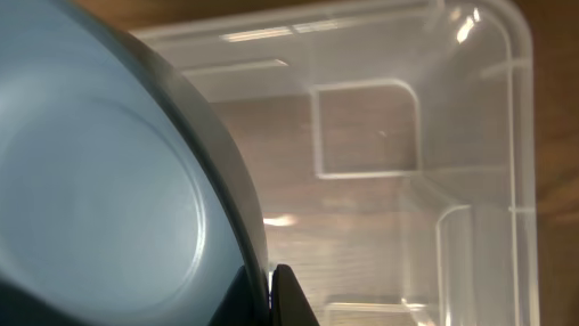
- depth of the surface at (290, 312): 7 centimeters
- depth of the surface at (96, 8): 31 centimeters
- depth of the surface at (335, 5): 28 centimeters
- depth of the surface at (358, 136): 28 centimeters
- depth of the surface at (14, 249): 14 centimeters
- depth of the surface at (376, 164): 28 centimeters
